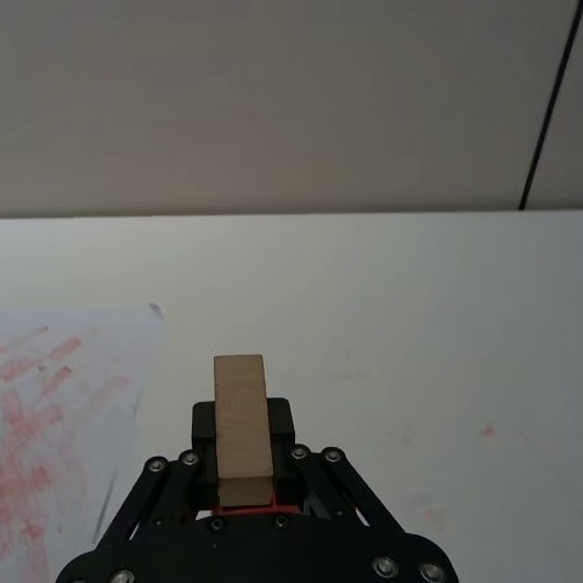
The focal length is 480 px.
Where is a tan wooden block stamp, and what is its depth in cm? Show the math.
Position in the image: (241, 425)
Opposite edges: (237, 354), (247, 505)
Apparent size = √((247 − 237)² + (505 − 354)²) = 151 px
Physical size ≈ 4.7 cm
Depth = focal length × physical size / apparent size = 480 × 4.7 / 151 = 14.9 cm
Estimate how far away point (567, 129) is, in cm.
34.9
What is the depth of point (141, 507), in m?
0.13
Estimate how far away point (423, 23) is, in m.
0.32
